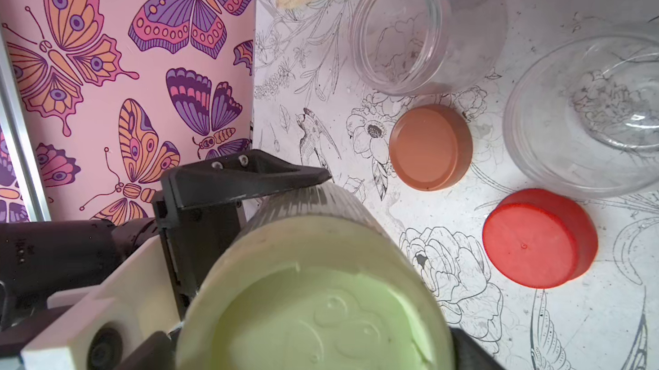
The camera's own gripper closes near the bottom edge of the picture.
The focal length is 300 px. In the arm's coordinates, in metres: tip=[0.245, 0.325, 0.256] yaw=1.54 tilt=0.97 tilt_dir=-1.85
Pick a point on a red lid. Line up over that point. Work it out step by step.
Red lid: at (538, 230)
Where the gripper would land: (306, 350)
Error right in the picture: about -0.008 m (measured in the arm's xy plane; from this camera angle, the point appears right of the landing spot)
Error up in the picture: about -0.018 m (measured in the arm's xy plane; from this camera angle, the point appears above the landing spot)
Picture right, in the arm's axes = (cos(yaw), sin(yaw)) = (cos(1.54), sin(1.54)) = (0.031, 1.000)
Picture up, in the arm's axes = (-sin(yaw), cos(yaw)) = (-1.000, 0.031)
Move = error right * picture right + error up * picture up = -0.008 * (0.031, 1.000) + (-0.018) * (-1.000, 0.031) = (0.018, -0.009) m
Goal = tip + move = (0.245, 0.325) + (0.018, -0.009) = (0.263, 0.316) m
Length of the move = sqrt(0.018^2 + (-0.009)^2) = 0.02012 m
Lined up before the move (within 0.02 m)? 0.02012 >= 0.02, so no
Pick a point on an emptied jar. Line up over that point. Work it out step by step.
Emptied jar: at (427, 29)
Where the gripper would land: (306, 350)
Error right in the picture: about -0.066 m (measured in the arm's xy plane; from this camera angle, the point appears right of the landing spot)
Error up in the picture: about 0.111 m
Picture right, in the arm's axes = (cos(yaw), sin(yaw)) = (cos(1.54), sin(1.54)) = (0.031, 1.000)
Picture up, in the arm's axes = (-sin(yaw), cos(yaw)) = (-1.000, 0.031)
Move = error right * picture right + error up * picture up = -0.066 * (0.031, 1.000) + 0.111 * (-1.000, 0.031) = (-0.113, -0.063) m
Goal = tip + move = (0.245, 0.325) + (-0.113, -0.063) = (0.132, 0.262) m
Length of the move = sqrt((-0.113)^2 + (-0.063)^2) = 0.129 m
Lined up before the move (within 0.02 m)? 0.129 >= 0.02, so no
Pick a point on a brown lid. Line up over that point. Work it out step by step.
Brown lid: at (430, 138)
Where the gripper would land: (306, 350)
Error right in the picture: about -0.110 m (measured in the arm's xy plane; from this camera angle, the point appears right of the landing spot)
Error up in the picture: about 0.034 m
Picture right, in the arm's axes = (cos(yaw), sin(yaw)) = (cos(1.54), sin(1.54)) = (0.031, 1.000)
Picture up, in the arm's axes = (-sin(yaw), cos(yaw)) = (-1.000, 0.031)
Move = error right * picture right + error up * picture up = -0.110 * (0.031, 1.000) + 0.034 * (-1.000, 0.031) = (-0.037, -0.109) m
Goal = tip + move = (0.245, 0.325) + (-0.037, -0.109) = (0.208, 0.216) m
Length of the move = sqrt((-0.037)^2 + (-0.109)^2) = 0.115 m
Lined up before the move (within 0.02 m)? 0.115 >= 0.02, so no
